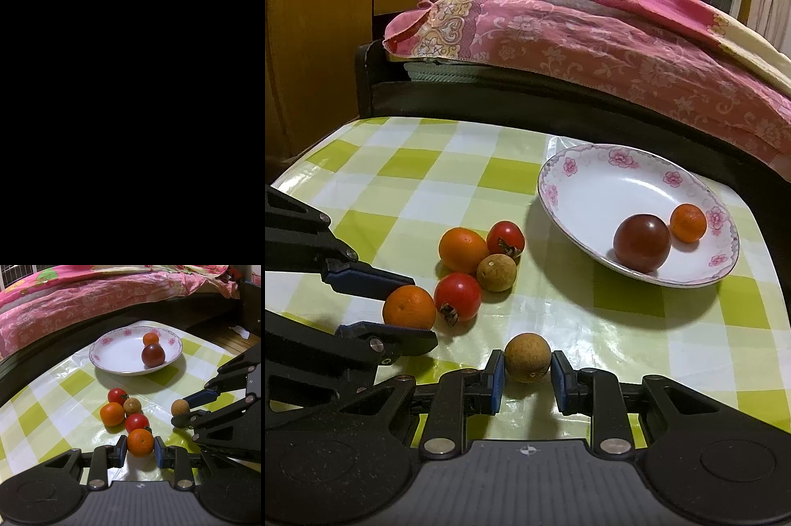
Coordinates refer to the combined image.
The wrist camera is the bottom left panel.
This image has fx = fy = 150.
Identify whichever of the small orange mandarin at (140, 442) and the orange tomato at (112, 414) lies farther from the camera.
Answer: the orange tomato
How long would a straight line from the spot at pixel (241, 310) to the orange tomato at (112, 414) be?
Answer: ~1.464 meters
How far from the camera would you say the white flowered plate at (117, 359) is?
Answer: ~0.292 meters
